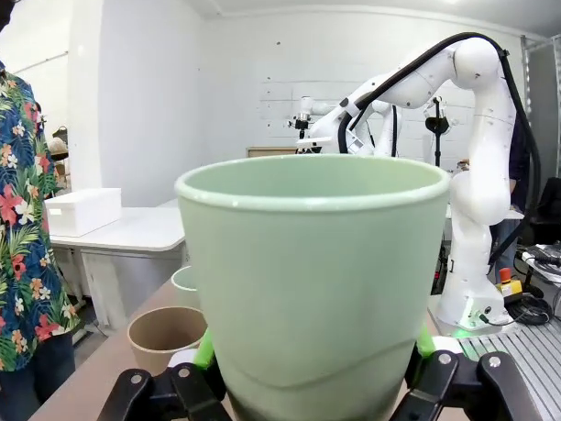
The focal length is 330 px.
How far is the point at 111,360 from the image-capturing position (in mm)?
469

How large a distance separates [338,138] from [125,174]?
1.743 metres

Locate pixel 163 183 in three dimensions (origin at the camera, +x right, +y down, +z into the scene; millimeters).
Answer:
(-975, -224, 2656)

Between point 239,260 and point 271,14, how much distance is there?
3945 millimetres

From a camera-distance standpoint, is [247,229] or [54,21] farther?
[54,21]

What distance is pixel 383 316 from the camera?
0.073m

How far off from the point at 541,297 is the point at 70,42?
2.780m

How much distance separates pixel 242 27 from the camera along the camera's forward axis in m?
3.376

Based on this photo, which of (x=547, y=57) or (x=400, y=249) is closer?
(x=400, y=249)

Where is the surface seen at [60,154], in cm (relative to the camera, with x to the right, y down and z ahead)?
(-177.4, -45.9, 225.7)

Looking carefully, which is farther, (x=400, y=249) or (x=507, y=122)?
(x=507, y=122)

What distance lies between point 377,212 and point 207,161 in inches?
148.86

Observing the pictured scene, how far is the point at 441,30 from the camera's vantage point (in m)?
3.208

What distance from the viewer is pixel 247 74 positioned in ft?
11.561

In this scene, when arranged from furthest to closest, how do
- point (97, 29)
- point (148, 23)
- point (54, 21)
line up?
point (54, 21)
point (148, 23)
point (97, 29)

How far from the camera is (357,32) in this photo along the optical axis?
130.13 inches

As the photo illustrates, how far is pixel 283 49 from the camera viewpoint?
11.256 feet

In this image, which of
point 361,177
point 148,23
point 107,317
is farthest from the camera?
point 148,23

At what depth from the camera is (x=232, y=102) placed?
3.593 meters

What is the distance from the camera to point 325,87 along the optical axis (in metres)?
3.511

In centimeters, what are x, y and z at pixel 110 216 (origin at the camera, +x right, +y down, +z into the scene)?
(-79.6, 2.7, 142.0)

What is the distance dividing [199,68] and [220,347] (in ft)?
12.580

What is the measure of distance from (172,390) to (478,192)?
2.525 ft
